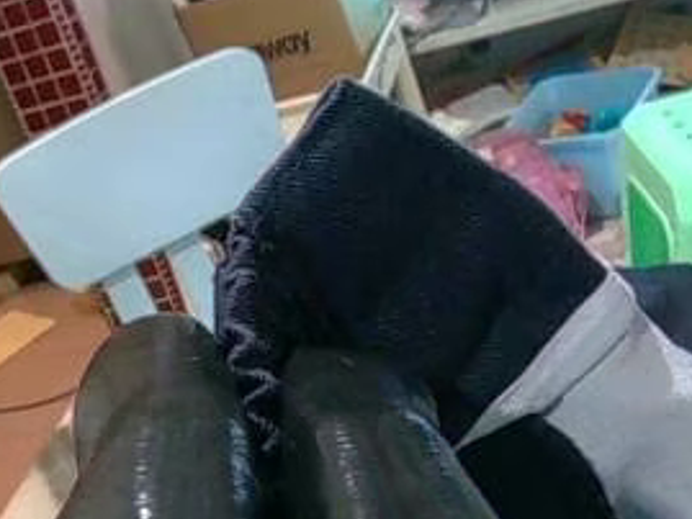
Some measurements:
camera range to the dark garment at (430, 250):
0.106 m
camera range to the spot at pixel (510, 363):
0.111 m
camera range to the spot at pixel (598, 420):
0.121 m
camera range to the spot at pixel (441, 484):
0.071 m
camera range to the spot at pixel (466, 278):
0.108 m
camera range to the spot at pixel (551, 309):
0.111 m
